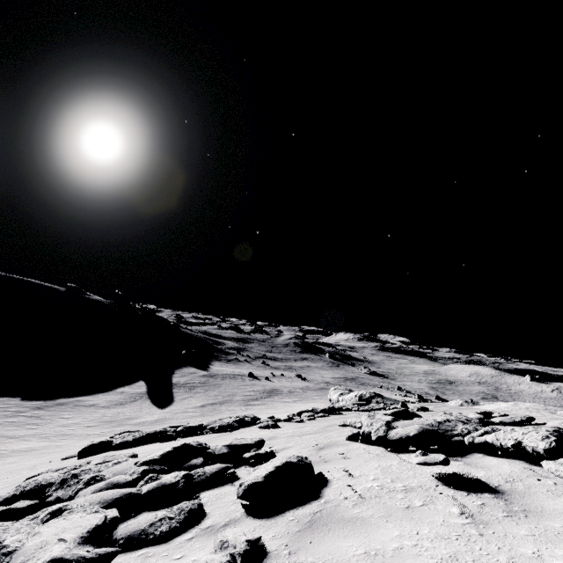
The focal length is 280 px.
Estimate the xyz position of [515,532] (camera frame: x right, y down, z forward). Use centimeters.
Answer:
(207, 222, 249)

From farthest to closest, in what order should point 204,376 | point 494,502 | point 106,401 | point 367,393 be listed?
point 204,376 → point 106,401 → point 367,393 → point 494,502

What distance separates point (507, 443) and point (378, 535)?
131 inches

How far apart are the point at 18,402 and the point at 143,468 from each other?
147ft

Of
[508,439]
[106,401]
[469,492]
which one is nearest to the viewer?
[469,492]

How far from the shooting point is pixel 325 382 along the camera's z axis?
246 ft

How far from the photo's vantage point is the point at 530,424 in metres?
8.57

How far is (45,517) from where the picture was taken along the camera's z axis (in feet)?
12.2

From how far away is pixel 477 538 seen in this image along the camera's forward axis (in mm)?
2422

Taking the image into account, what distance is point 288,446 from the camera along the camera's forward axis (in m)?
7.48

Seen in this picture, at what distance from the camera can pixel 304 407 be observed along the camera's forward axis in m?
37.8

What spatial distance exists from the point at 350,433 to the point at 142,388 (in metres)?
51.7

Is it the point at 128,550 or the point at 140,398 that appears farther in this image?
the point at 140,398

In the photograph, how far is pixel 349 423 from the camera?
948 cm

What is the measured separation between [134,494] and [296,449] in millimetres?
3789

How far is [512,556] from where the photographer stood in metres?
2.16

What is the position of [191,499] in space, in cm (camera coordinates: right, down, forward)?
(-149, 360, 465)

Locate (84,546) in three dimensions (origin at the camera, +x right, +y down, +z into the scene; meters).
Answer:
(-1.92, 2.58, 2.73)

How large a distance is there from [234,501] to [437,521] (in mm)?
2817

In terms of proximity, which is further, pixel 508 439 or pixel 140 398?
pixel 140 398

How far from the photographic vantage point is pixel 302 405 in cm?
3953

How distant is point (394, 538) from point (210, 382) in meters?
57.3

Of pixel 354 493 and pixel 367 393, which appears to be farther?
pixel 367 393
